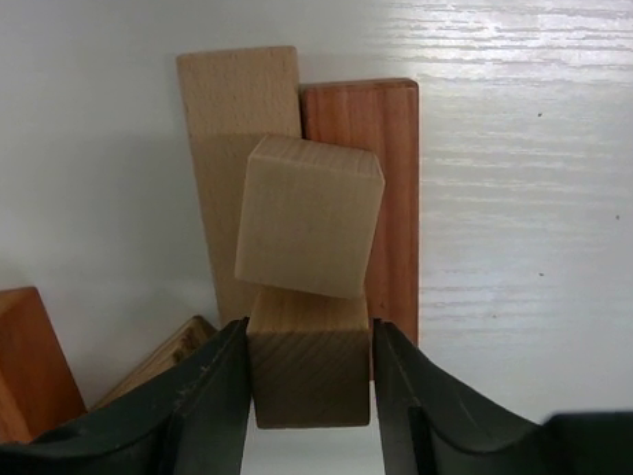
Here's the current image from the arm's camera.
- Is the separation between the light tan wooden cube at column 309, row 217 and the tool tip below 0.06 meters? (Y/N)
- Y
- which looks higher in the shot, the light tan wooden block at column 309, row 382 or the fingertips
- the fingertips
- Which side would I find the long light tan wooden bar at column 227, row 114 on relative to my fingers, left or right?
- left
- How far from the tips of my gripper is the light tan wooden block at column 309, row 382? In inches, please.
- 0.9 inches
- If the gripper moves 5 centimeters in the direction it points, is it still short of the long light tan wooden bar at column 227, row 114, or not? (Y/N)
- N
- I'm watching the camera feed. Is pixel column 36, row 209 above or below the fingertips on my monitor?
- above
